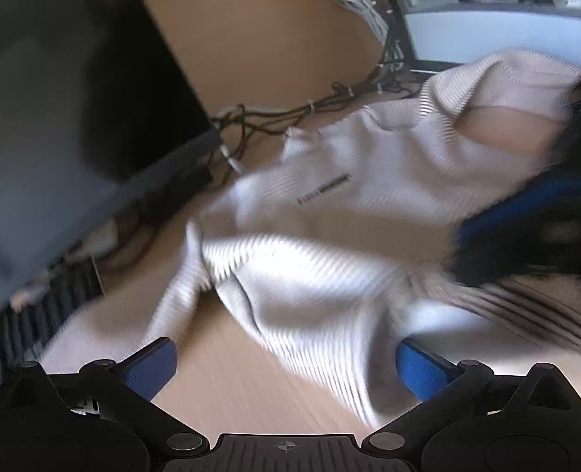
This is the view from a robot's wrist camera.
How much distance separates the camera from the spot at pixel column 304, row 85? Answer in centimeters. 55.5 cm
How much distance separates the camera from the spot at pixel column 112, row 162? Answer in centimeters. 28.6 cm
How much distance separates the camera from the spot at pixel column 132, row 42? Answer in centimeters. 25.7 cm
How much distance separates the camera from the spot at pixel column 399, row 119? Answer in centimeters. 40.6 cm
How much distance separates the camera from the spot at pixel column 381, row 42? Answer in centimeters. 57.9 cm
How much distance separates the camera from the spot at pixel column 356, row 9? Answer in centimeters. 53.0 cm
